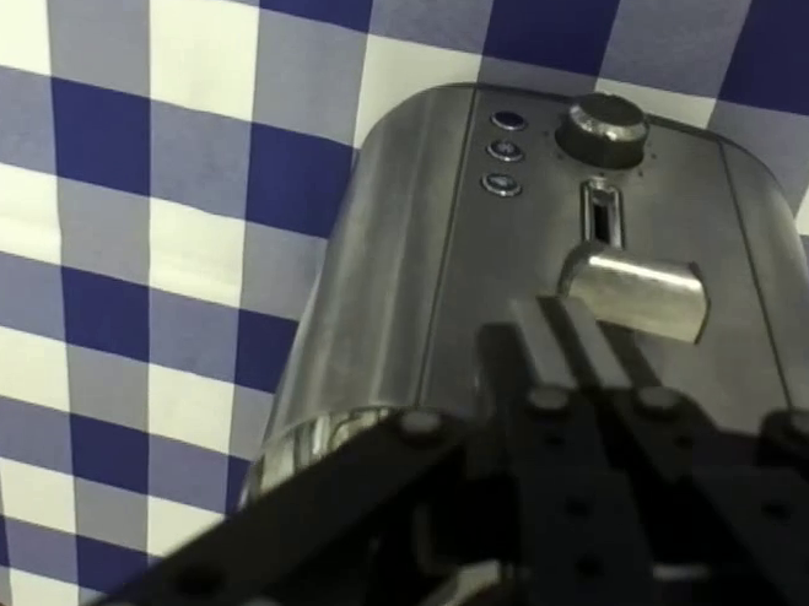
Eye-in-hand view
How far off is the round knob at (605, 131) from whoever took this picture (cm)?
That's 26.2 cm.
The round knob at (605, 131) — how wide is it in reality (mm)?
That'd be about 25 mm.
